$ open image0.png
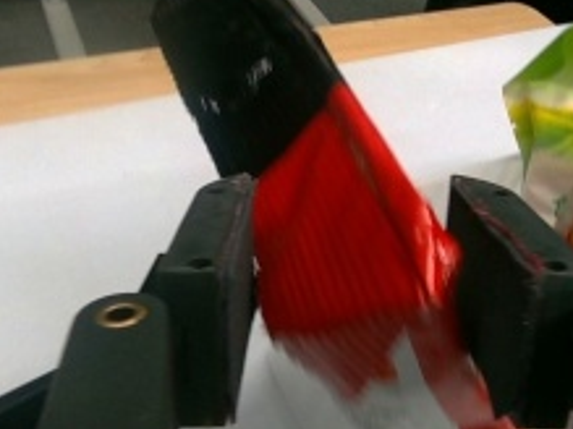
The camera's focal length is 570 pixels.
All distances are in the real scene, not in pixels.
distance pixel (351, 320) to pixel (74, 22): 170.1 centimetres
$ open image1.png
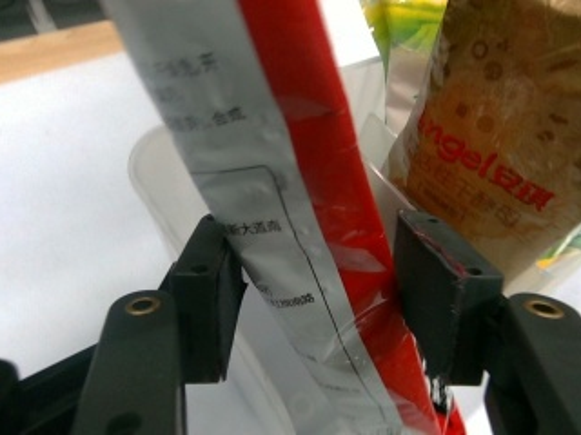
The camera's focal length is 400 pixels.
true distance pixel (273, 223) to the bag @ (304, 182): 1.1 centimetres
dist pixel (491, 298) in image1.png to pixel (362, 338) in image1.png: 3.1 centimetres
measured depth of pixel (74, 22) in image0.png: 158.3 centimetres
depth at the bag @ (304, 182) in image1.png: 7.4 centimetres
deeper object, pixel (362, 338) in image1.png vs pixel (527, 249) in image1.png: pixel (527, 249) in image1.png
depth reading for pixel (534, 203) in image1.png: 14.6 centimetres
